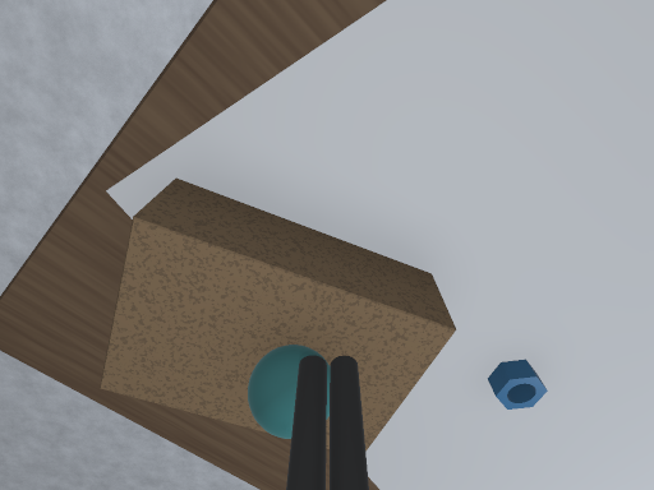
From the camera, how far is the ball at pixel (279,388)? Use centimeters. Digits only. 17.1
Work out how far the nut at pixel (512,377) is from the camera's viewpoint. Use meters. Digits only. 0.274
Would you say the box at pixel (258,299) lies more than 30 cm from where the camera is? no
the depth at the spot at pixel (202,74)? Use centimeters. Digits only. 19.6
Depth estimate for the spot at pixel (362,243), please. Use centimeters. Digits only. 24.1
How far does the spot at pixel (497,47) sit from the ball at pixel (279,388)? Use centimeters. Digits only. 19.4
